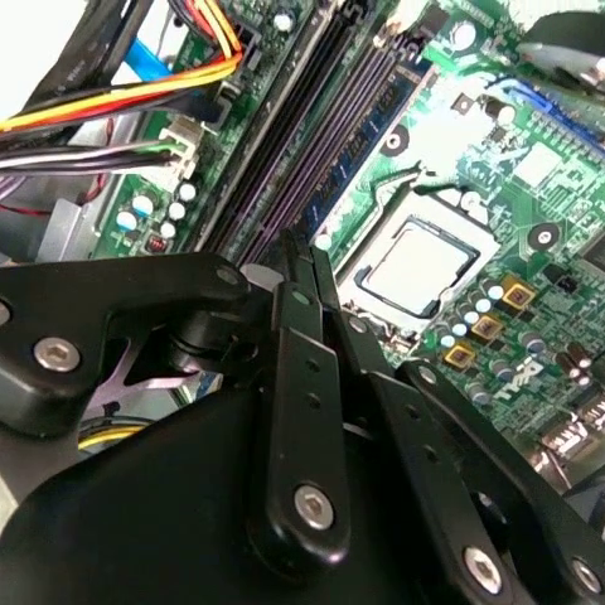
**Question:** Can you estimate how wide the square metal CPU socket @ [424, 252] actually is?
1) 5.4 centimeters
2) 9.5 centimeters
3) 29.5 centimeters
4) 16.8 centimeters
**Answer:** 1)

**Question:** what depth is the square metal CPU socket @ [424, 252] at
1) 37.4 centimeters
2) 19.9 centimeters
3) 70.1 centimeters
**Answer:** 2)

